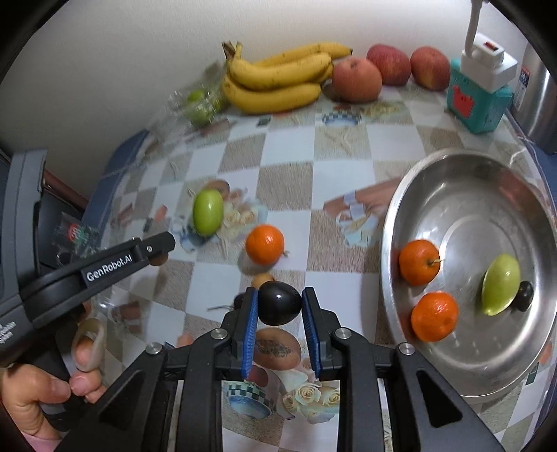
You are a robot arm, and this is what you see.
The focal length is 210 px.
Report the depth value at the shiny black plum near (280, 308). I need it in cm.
11.3 centimeters

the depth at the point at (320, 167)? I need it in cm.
22.4 centimeters

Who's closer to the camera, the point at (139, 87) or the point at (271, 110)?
the point at (271, 110)

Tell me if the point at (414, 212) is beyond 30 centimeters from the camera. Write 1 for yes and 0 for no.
0

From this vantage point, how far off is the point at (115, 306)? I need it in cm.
27.3 centimeters

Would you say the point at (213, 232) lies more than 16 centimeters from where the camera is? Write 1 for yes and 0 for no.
1

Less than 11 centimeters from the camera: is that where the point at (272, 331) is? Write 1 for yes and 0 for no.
0

